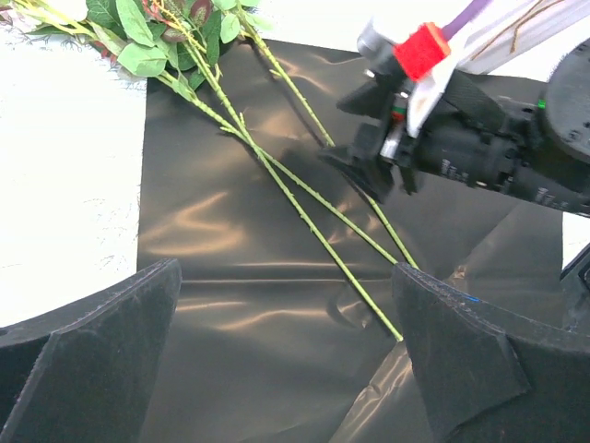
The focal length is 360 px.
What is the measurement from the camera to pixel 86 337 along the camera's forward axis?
0.082 metres

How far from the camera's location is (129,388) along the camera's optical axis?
105 millimetres

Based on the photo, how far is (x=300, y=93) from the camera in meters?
0.409

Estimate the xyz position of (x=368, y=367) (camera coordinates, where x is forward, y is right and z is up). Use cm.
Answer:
(41.6, 9.3, -16.5)

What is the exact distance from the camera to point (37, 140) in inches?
13.18

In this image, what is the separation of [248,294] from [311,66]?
267 mm

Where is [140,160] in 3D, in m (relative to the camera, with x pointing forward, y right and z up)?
(0.360, -0.147, 0.065)

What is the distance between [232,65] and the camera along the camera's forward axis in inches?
15.29

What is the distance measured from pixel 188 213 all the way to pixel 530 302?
468 mm

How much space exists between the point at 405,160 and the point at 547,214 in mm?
416

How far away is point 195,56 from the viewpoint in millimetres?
360

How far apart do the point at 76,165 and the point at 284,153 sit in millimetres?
208

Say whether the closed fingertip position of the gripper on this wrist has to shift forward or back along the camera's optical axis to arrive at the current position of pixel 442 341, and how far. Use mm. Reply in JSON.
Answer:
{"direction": "back", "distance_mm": 48}

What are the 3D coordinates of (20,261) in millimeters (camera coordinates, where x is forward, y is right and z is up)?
(326, -244, -33)

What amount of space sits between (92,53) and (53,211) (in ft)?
0.523

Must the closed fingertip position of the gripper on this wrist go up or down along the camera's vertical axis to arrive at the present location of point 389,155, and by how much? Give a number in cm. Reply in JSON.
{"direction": "up", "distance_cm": 6.0}

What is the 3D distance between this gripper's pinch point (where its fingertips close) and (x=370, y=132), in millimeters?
115

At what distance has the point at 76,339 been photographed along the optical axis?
0.079 meters

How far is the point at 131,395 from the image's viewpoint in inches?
4.18

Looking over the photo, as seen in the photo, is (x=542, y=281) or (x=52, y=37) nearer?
(x=52, y=37)

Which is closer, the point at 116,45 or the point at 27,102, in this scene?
the point at 116,45

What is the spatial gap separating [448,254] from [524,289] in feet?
0.445

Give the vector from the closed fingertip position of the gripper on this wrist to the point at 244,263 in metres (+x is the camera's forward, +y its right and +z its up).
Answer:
(0.232, -0.044, -0.023)

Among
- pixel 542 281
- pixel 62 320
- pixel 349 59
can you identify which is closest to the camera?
pixel 62 320

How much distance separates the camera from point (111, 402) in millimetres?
94

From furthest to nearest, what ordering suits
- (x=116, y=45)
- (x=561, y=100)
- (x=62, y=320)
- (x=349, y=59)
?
(x=349, y=59)
(x=116, y=45)
(x=561, y=100)
(x=62, y=320)

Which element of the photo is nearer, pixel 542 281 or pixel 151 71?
pixel 151 71
